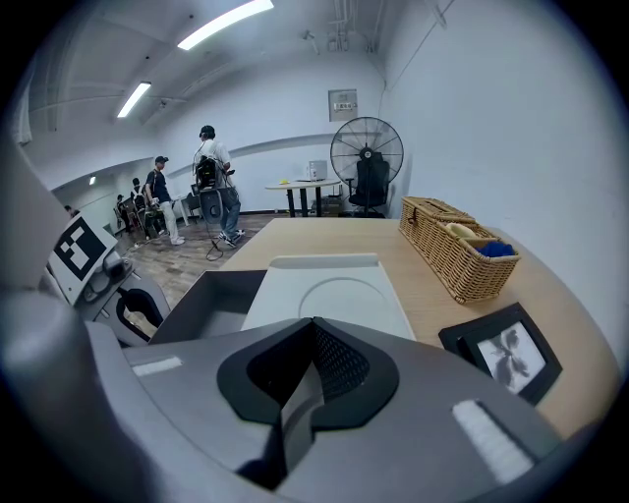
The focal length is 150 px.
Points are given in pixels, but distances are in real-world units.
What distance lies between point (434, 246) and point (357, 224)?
0.844 feet

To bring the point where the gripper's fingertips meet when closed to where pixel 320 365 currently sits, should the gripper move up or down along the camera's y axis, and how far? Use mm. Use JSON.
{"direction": "down", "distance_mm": 31}

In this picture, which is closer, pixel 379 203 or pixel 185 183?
pixel 379 203

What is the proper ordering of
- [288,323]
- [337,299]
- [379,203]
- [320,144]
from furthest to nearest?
[320,144] > [379,203] > [337,299] > [288,323]

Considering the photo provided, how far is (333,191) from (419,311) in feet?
8.619

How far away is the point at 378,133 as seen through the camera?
1.326 m

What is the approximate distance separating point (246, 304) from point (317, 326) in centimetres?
15.9

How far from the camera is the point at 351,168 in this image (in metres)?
1.667

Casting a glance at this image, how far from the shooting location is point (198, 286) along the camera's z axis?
18.3 centimetres

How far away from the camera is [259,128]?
2.254m

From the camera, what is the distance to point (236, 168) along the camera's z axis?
2.729 m

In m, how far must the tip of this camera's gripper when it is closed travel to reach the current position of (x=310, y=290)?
0.041

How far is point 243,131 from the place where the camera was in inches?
90.83

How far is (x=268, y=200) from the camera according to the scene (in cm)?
300.4

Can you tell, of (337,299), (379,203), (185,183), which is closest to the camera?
(337,299)

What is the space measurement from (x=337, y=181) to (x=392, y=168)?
653mm

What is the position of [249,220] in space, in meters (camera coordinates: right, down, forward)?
(-1.390, -0.559, 2.948)

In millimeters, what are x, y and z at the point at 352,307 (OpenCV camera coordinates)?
(33, 54, 125)

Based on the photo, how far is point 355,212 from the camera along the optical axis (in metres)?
2.622

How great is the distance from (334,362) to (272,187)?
1839 millimetres

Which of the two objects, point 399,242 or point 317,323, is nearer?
point 317,323

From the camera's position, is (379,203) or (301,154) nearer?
(379,203)

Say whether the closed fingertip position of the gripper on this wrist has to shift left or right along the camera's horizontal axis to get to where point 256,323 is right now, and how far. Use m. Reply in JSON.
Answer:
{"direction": "left", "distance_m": 0.045}

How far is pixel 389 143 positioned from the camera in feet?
4.255

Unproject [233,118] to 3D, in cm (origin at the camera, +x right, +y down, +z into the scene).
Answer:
(-163.1, -257.3, 217.8)

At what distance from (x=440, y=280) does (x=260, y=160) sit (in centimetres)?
322.0

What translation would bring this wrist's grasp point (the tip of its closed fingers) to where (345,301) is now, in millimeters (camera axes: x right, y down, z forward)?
(35, -3, 25)
